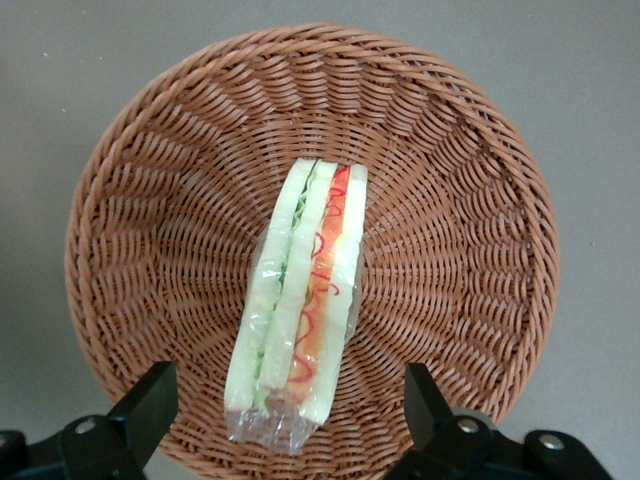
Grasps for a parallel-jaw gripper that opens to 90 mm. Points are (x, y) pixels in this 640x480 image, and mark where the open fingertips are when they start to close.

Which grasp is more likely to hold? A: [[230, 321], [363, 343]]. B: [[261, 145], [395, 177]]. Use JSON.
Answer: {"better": "A", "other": "slips"}

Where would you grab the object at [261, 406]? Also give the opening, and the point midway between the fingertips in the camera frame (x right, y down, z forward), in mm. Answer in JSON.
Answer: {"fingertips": [[209, 303], [383, 347]], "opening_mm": 87, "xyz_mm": [-12, 39, 188]}

